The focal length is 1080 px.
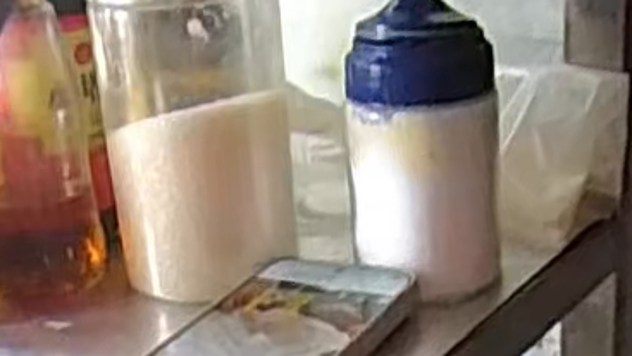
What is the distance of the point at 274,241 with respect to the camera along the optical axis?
490 millimetres

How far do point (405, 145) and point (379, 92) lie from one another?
26 mm

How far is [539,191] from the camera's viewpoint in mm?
518

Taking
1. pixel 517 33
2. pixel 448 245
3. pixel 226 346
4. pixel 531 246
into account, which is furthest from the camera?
pixel 517 33

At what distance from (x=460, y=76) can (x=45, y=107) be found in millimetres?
199

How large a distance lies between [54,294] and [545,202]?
23.2 cm

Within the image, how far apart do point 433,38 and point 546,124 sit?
10.1 centimetres

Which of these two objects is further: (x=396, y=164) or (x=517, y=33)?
(x=517, y=33)

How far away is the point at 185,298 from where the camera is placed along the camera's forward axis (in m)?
0.484

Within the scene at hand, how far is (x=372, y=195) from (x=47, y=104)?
166mm

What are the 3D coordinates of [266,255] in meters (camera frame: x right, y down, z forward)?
(-0.023, 0.035, 0.486)

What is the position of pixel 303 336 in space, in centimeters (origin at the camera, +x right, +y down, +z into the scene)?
(-0.5, 6.1, 41.1)

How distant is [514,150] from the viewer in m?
0.532

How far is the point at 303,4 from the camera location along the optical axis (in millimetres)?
734

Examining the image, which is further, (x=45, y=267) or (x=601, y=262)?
(x=601, y=262)

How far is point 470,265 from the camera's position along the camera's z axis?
1.533 feet

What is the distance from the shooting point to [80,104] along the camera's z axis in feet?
1.655

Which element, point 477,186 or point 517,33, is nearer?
point 477,186

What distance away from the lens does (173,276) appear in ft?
1.578

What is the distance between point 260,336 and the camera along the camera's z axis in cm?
41.6

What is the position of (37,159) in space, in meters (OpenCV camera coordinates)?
(-0.139, -0.010, 0.528)

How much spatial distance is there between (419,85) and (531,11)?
205 millimetres

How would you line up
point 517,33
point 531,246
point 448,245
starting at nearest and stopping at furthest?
point 448,245 → point 531,246 → point 517,33
